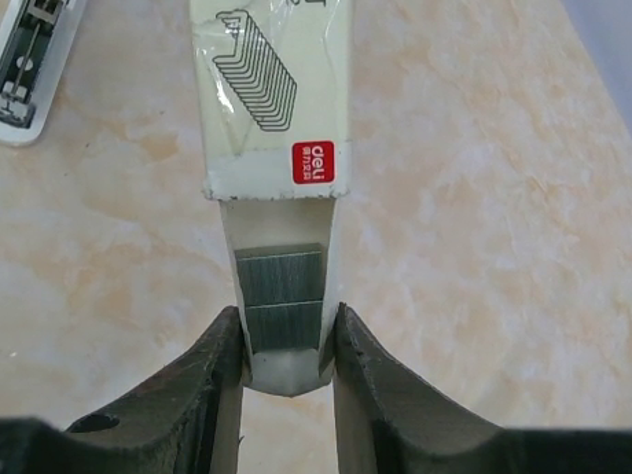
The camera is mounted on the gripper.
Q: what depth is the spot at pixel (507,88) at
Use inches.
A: Maybe 17.7 in.
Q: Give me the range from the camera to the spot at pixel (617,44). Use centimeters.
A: Roughly 52.6 cm.
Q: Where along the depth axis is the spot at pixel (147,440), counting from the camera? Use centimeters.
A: Estimated at 6.3 cm.
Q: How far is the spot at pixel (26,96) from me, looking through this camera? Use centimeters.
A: Maybe 23.0 cm.
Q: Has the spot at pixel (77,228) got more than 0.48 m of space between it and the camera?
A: no
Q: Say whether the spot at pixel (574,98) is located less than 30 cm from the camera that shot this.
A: no
